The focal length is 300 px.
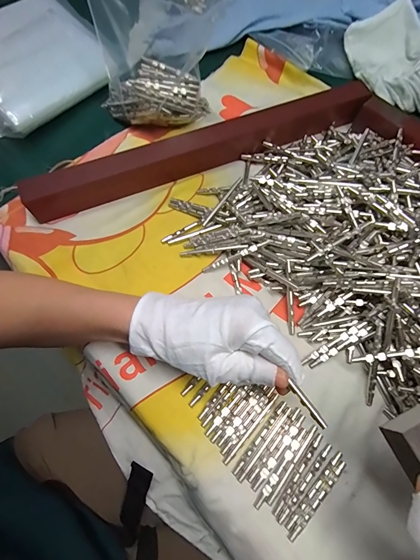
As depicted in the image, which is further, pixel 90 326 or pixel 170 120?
pixel 170 120

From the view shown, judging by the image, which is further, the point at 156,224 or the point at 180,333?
the point at 156,224

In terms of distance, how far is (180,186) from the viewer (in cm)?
33.3

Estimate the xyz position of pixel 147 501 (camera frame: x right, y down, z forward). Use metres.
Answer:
(-0.064, 0.225, 0.304)

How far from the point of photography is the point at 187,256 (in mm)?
306

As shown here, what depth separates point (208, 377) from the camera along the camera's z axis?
206 mm

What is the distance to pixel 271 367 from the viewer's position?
207mm

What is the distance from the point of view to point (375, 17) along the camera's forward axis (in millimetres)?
396

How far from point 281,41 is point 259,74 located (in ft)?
0.17

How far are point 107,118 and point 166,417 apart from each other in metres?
0.38

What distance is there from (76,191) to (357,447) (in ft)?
1.13

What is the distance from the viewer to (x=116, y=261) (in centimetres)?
30.1

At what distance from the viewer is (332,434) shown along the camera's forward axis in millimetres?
247

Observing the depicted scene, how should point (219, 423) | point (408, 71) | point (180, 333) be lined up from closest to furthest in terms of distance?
point (180, 333) → point (219, 423) → point (408, 71)

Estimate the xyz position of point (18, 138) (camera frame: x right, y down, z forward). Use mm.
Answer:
(-225, -166, 350)

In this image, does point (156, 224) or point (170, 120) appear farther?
point (170, 120)

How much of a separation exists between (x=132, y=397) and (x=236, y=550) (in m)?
0.14

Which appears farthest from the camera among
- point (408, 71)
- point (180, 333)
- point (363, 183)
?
point (408, 71)

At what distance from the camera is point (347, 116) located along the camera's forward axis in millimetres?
359

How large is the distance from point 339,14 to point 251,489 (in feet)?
1.92

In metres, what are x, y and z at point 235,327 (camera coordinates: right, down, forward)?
(0.017, 0.032, 0.200)

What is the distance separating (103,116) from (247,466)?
1.411ft

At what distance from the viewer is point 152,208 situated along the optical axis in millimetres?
323
